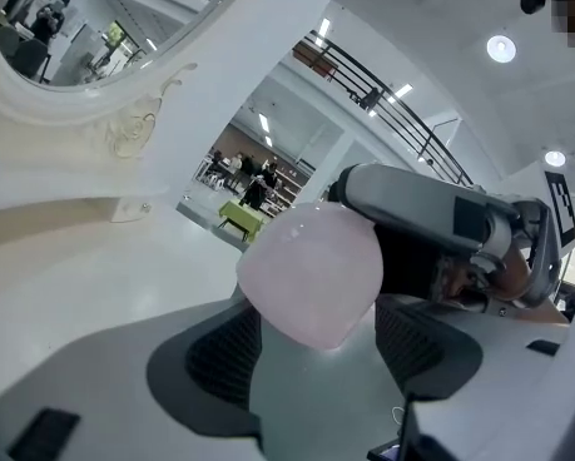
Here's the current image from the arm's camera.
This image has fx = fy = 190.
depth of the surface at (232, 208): 123.5in
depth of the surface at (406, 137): 120.8in
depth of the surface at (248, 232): 127.9in
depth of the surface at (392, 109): 113.3in
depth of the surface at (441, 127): 133.8in
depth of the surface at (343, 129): 105.5in
